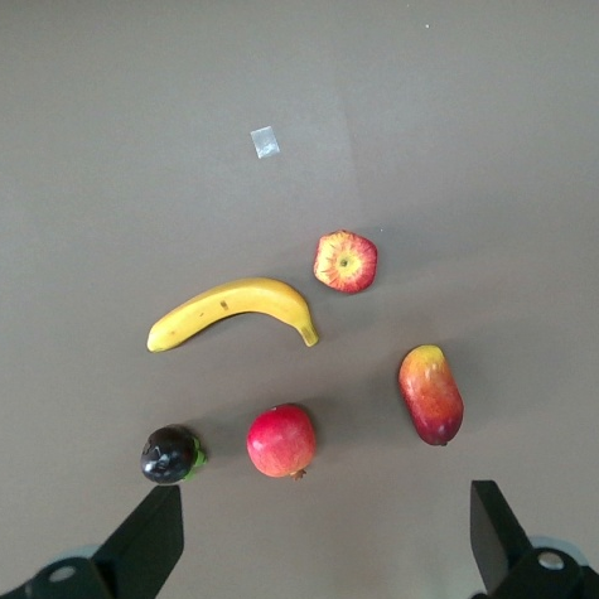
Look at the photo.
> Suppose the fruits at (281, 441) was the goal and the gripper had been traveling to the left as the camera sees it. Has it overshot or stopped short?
stopped short
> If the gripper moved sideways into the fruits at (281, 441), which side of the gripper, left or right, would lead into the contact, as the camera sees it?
left
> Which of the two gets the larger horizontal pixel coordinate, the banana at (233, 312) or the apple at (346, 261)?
the apple
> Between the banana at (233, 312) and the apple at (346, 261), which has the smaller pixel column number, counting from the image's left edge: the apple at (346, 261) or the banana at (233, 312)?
the banana
